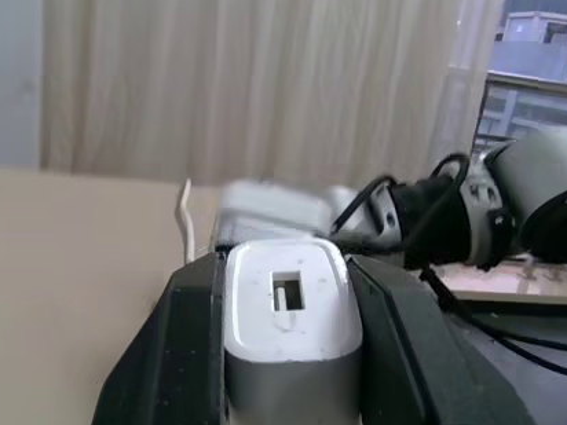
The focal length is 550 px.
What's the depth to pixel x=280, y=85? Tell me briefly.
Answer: Around 58.2 inches.
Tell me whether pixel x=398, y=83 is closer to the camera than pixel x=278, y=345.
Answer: no
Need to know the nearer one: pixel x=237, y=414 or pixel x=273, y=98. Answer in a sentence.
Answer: Pixel x=237, y=414 is nearer the lens.
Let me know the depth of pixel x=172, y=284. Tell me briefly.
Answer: About 3.3 inches.
